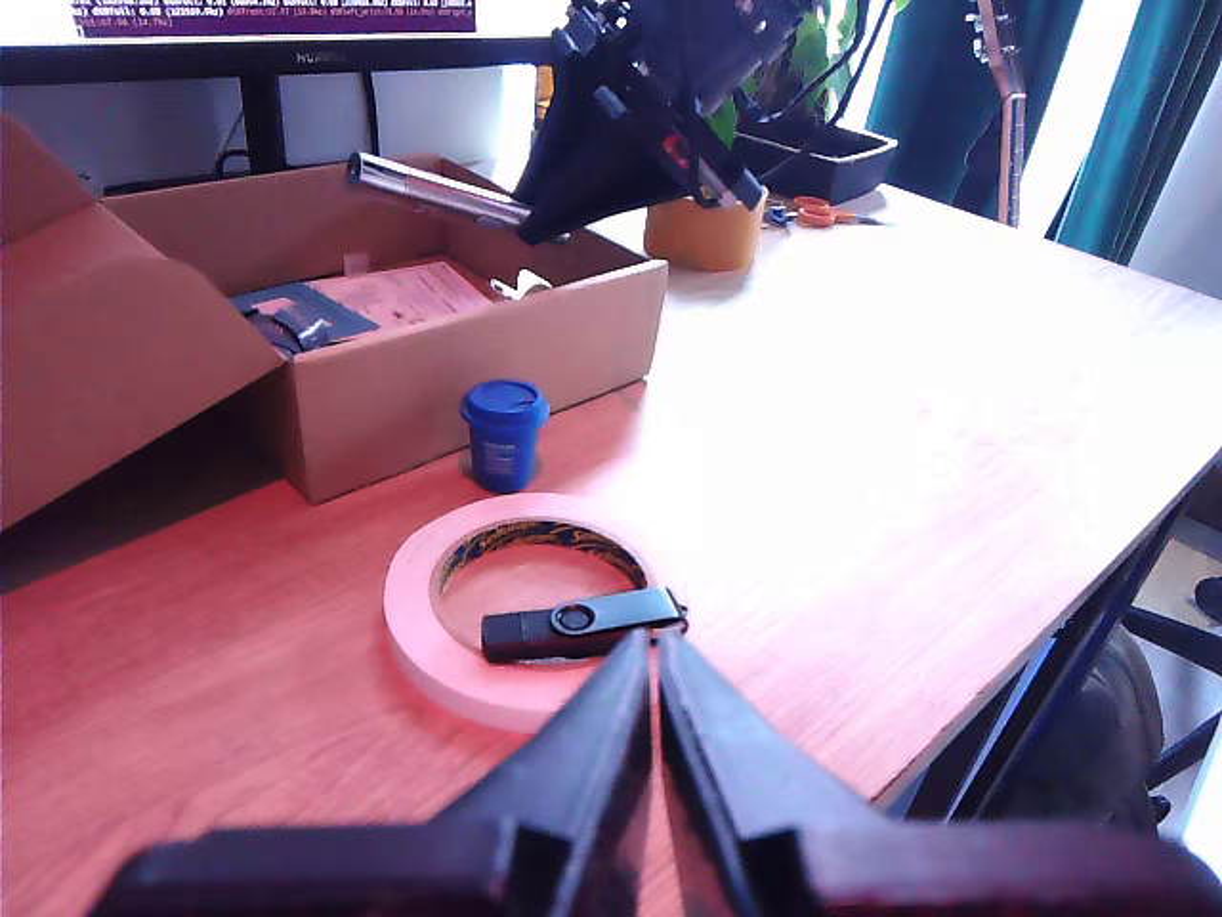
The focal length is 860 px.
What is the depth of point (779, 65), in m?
0.780
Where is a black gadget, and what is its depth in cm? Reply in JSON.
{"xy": [579, 619], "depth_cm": 29.1}
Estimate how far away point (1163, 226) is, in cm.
162.9
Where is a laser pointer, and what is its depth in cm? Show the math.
Position in the image: (432, 186)
Opposite edges: (347, 164), (526, 217)
Size in pixels = √((526 − 347)² + (217 − 164)²) = 187 px
True size ≈ 8.3 cm
Distance = focal length × true size / size in pixels = 860 × 8.3 / 187 = 38.2 cm
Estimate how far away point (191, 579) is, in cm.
31.6
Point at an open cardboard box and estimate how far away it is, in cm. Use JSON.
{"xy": [476, 356], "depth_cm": 37.6}
